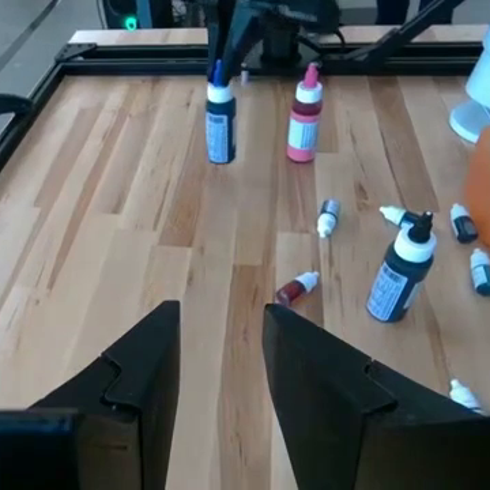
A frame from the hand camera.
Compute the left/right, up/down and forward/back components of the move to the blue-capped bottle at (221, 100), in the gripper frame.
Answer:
It's 0.8 inches to the right, 1.8 inches up and 15.3 inches forward in the gripper's frame.
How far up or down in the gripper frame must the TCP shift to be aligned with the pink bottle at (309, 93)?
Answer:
The gripper's vertical error to the pink bottle at (309, 93), expressed in its own frame, is 2.0 inches up.
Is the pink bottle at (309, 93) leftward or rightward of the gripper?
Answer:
For the pink bottle at (309, 93), it's right.
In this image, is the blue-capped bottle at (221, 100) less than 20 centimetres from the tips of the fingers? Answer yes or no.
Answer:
No
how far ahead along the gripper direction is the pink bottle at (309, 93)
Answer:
Close to 16.3 inches.
